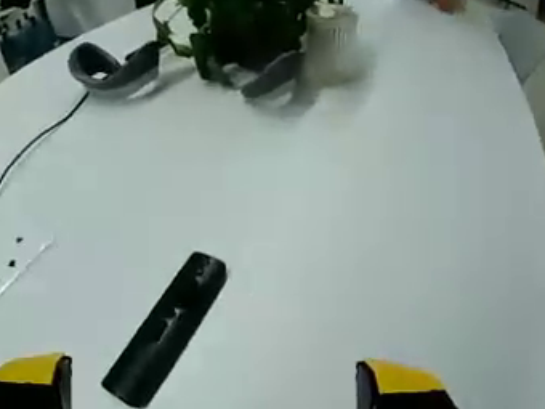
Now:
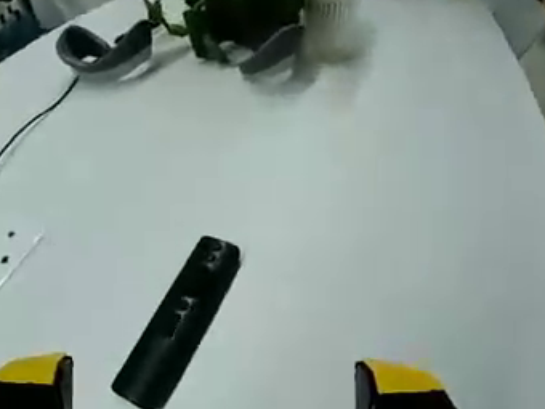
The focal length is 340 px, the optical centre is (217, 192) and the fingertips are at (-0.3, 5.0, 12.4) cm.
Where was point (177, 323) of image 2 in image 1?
[165, 330]
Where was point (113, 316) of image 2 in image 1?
[108, 321]
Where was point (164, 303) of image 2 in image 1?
[153, 312]
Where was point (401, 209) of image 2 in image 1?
[388, 229]
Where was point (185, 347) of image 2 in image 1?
[171, 351]
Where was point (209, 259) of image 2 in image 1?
[198, 272]
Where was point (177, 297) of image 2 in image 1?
[165, 307]
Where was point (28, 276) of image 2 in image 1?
[34, 279]
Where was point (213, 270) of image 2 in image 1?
[202, 283]
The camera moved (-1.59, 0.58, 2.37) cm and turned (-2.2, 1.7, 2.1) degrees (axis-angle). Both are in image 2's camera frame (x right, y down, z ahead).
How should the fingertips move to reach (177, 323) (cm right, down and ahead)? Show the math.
In image 1: (165, 330)
Lens distortion: small
Corrected for the turn = (165, 330) rotated by (2.2, -1.7, -2.1) degrees = (160, 318)
Shift in x = 160 − 177 = -17 px
Pixels from centre = 160 − 217 = -57 px
Depth = (focal length × move right − pixels from centre × move ahead) / shift = (340 × (-1.59) − (-57) × 2.37) / (-17) = (-540.6 − (-135.09)) / (-17) = -405.51 / (-17) = 23.9 cm
Right of the camera ≈ -2.9 cm
Down from the camera ≈ 9.8 cm
From the fingertips = (right, down, depth) − fingertips = (-2.9, 9.8, 23.9) − (-0.3, 5.0, 12.4) = (-2.6, 4.8, 11.5) cm
Would closing now pinch that exact spot? no
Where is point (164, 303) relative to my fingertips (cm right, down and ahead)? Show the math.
In image 1: (153, 312)
Lens distortion: too large to triangulate
Depth ≈ 25.0 cm
Right of the camera ≈ -4.1 cm
Down from the camera ≈ 8.6 cm
From the fingertips = (right, down, depth) − fingertips = (-4.1, 8.6, 25.0) − (-0.3, 5.0, 12.4) = (-3.8, 3.6, 12.6) cm
Would closing now pinch that exact spot? no
